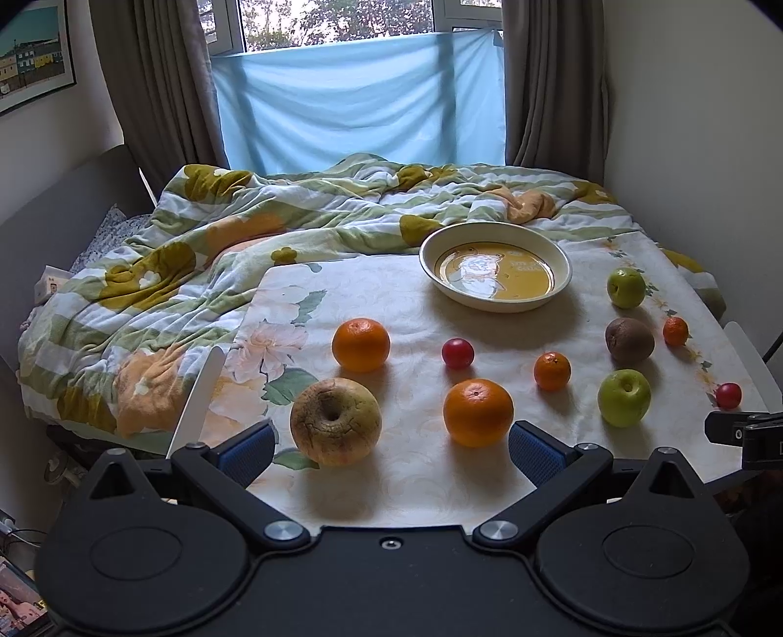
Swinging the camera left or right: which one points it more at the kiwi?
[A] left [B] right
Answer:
B
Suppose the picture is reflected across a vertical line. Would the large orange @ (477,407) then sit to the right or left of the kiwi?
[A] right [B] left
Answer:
A
